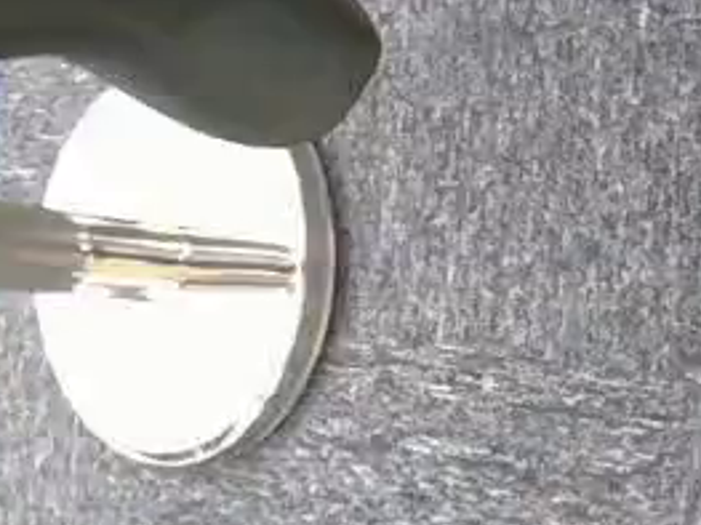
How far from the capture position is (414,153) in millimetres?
736

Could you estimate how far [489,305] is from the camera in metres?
0.690

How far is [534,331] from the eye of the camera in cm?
66.8

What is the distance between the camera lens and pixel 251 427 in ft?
2.603

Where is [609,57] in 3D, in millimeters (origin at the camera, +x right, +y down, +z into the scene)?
(143, -112, 647)

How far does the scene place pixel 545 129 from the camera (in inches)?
26.46

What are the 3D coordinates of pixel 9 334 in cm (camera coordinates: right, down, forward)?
(-30.7, 6.6, 104.3)

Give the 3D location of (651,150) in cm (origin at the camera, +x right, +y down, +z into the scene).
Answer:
(16.3, -5.9, 62.6)

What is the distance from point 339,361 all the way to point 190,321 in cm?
13.4

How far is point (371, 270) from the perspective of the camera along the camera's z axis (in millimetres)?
755

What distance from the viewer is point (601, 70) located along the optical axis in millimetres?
650

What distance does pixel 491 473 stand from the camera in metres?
0.680

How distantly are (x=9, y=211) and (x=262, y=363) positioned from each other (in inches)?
7.59

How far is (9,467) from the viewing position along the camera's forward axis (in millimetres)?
1036
